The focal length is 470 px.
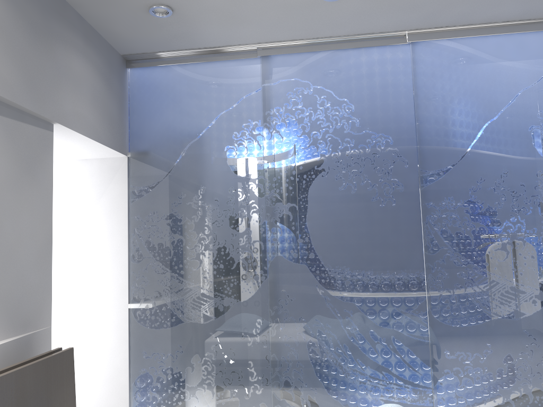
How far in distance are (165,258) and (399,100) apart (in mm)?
2009

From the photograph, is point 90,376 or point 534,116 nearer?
point 534,116

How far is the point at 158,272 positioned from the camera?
342 centimetres

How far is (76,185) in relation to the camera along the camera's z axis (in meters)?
3.59

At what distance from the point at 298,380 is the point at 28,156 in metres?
2.19

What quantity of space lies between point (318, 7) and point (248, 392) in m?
2.60

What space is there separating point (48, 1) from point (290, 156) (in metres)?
1.74

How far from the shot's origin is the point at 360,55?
11.0ft

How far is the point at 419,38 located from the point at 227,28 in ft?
4.38

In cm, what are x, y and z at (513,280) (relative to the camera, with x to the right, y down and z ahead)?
(158, 50, 307)

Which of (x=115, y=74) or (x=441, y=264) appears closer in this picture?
(x=441, y=264)

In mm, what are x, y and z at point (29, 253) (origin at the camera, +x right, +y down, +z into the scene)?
(-1207, 250, 2350)

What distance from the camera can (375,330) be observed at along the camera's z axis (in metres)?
3.17

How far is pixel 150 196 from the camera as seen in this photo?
11.4 ft

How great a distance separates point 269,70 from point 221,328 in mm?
1890

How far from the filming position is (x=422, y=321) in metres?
3.14

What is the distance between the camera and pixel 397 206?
127 inches

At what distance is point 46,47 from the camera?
2.51 m

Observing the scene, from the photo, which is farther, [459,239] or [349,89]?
[349,89]

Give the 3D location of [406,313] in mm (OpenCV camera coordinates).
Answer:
(906, 743, 3159)

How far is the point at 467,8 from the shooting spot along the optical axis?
2.99 meters
